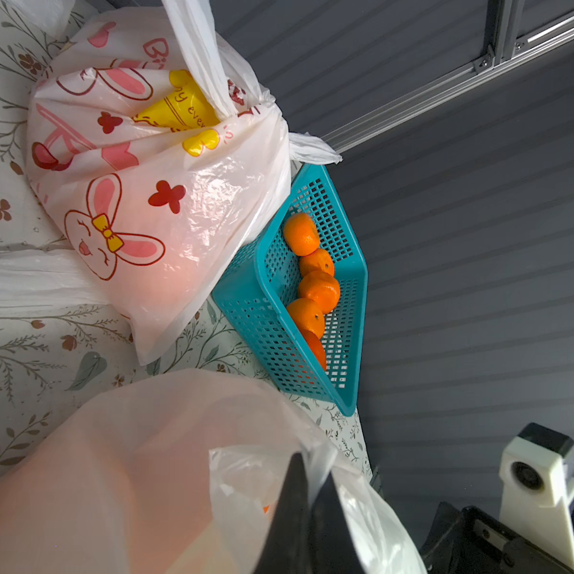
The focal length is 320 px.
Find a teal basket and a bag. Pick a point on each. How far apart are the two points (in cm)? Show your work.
Teal basket: at (254, 293), depth ≈ 34.7 cm
Bag: at (158, 170), depth ≈ 23.0 cm
Gap in the image plane ≈ 9.8 cm
Depth gap = 34.7 − 23.0 = 11.7 cm
Distance = √(gap in the image plane² + depth gap²) = √(9.8² + 11.7²) = 15.3 cm
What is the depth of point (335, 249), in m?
0.676
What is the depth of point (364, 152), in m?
0.769
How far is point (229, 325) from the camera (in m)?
0.416
